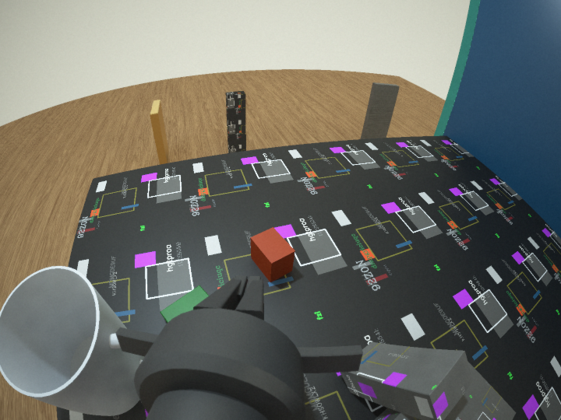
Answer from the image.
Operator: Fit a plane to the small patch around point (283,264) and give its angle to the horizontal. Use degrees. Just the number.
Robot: 90
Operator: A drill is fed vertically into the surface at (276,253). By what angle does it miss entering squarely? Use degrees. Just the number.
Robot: 0
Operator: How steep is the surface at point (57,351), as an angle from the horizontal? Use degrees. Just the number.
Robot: 85
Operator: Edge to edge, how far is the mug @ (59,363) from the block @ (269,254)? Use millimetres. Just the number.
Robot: 124
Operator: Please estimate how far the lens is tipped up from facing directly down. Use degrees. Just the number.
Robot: 48
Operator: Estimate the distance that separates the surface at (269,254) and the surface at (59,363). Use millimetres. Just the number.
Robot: 233
